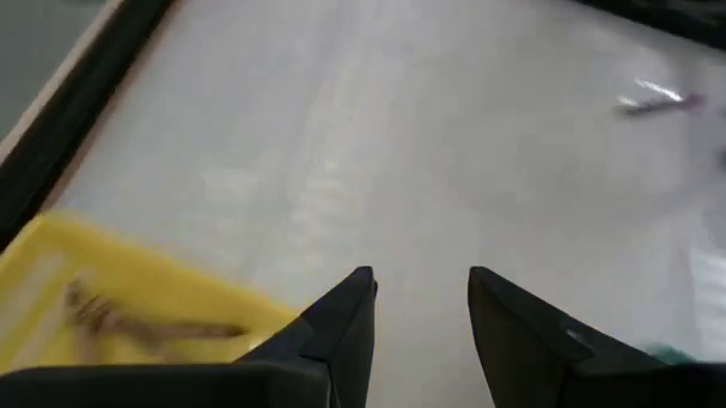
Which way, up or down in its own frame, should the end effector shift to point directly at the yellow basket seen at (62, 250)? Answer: down
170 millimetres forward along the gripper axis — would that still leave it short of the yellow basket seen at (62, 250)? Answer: No.
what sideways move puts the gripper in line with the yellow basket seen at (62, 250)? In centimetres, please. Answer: left: 18.8
